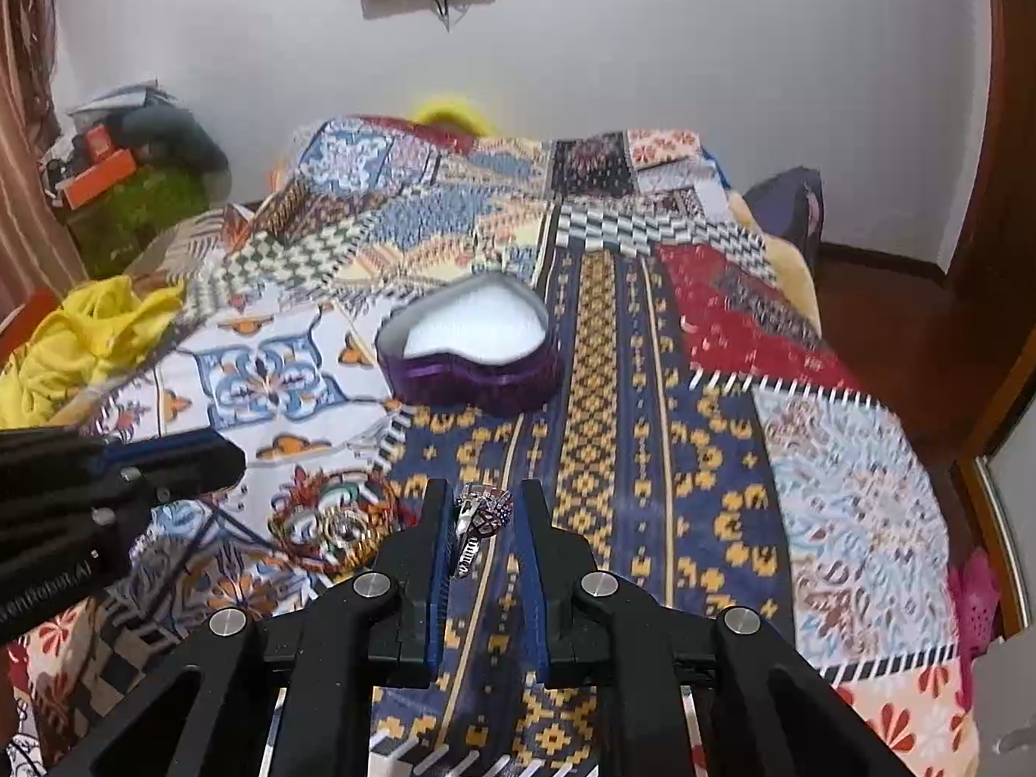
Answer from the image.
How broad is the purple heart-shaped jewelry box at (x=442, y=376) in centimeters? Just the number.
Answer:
9.4
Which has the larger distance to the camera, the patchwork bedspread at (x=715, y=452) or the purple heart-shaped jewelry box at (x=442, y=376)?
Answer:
purple heart-shaped jewelry box
